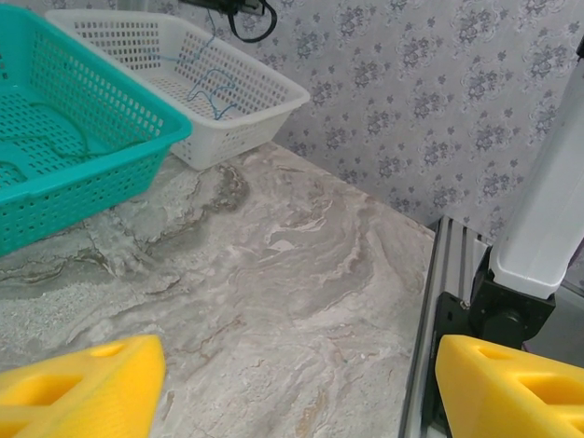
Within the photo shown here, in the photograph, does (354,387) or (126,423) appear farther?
(354,387)

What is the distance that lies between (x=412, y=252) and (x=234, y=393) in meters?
0.359

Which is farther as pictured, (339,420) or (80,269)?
(80,269)

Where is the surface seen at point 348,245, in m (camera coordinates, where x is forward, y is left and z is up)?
(0.531, -0.082, -0.039)

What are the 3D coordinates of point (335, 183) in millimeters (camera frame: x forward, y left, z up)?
(645, -76, 63)

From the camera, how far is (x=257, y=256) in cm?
45.8

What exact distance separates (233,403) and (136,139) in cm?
34.1

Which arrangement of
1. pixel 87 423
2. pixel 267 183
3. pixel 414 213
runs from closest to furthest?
pixel 87 423 < pixel 267 183 < pixel 414 213

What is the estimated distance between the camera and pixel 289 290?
436mm

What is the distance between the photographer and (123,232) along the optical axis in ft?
1.371

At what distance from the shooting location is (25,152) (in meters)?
0.454

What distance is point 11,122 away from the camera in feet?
1.582

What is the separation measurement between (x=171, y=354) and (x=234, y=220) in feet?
0.664

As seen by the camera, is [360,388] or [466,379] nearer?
[466,379]

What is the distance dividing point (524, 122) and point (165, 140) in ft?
1.741

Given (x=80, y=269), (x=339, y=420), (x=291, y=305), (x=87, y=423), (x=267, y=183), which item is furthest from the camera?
(x=267, y=183)

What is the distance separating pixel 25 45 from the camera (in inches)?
20.20

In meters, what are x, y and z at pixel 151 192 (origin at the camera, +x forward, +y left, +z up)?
(0.479, 0.184, 0.035)

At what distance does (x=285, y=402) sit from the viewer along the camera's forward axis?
13.31 inches

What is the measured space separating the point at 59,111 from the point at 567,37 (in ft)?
2.347

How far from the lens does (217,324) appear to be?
1.223 feet

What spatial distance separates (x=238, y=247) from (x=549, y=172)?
1.083 feet

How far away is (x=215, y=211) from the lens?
1.617 feet
